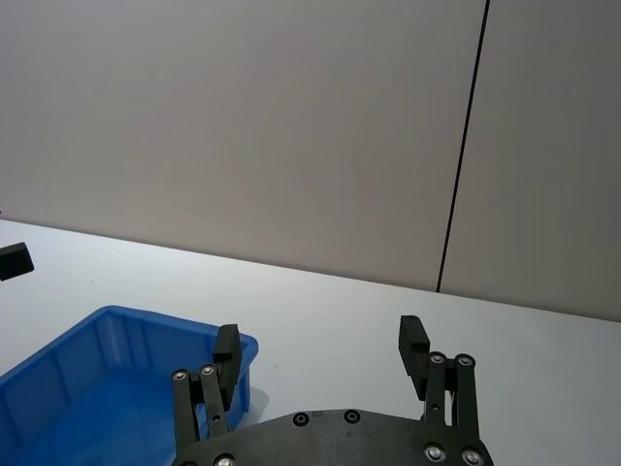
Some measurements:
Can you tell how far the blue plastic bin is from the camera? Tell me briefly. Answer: 14.8 in or so.
